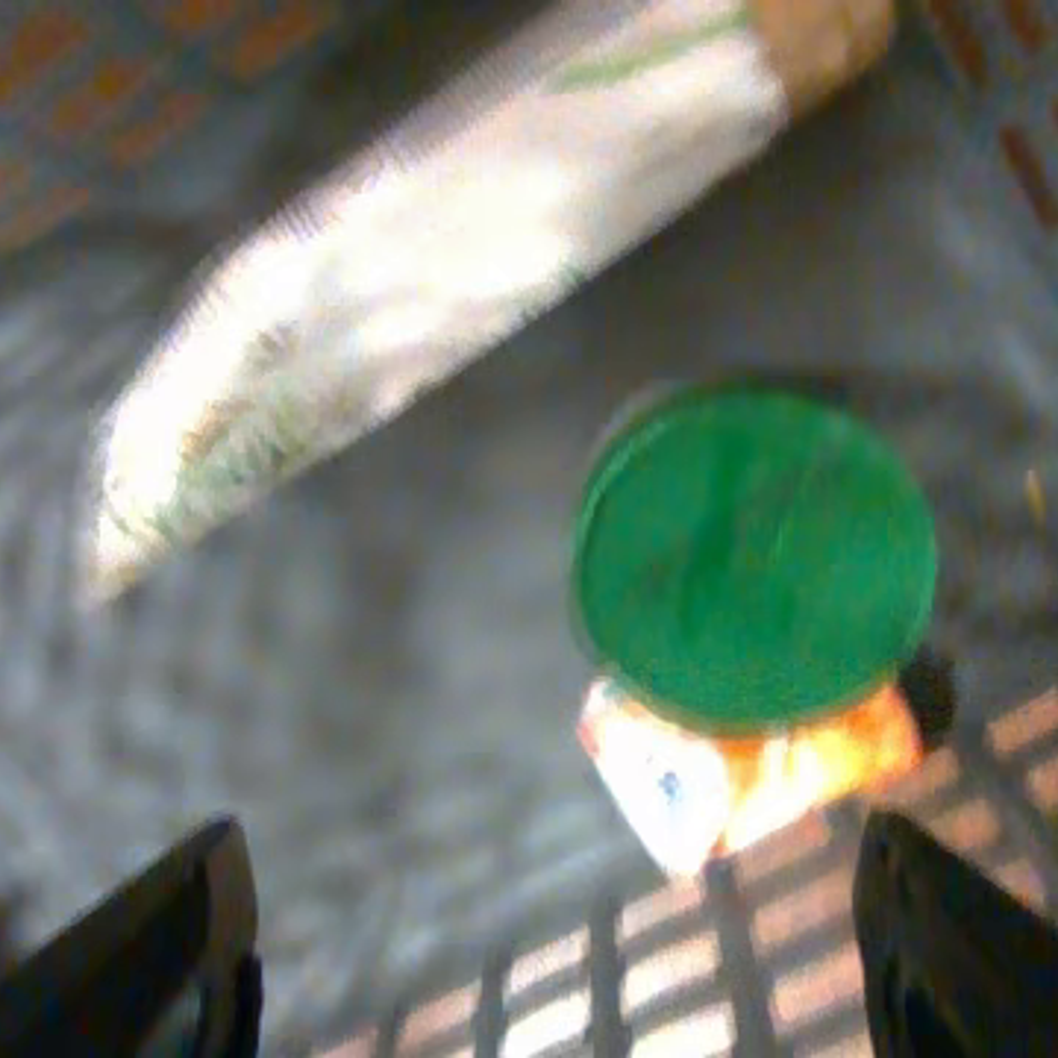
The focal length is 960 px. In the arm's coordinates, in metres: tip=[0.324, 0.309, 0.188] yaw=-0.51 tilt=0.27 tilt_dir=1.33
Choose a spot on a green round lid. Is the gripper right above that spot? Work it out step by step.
Green round lid: pixel (756, 545)
Where the gripper would land: (590, 626)
Error right in the image ≈ 0.030 m
Error up in the image ≈ 0.017 m
Image right, in the arm's axes = (cos(yaw), sin(yaw)) = (cos(-0.51), sin(-0.51)) = (0.873, -0.488)
Image up, in the arm's axes = (-sin(yaw), cos(yaw)) = (0.488, 0.873)
Move = error right × image right + error up × image up = 0.030 × (0.873, -0.488) + 0.017 × (0.488, 0.873) = (0.034, 0.000) m
Target = tip + move = (0.324, 0.309) + (0.034, 0.000) = (0.358, 0.309) m
Distance to move = √(0.034² + 0.000²) = 0.034 m
Lined up (within 0.02 m)? 0.034 ≥ 0.02, so no
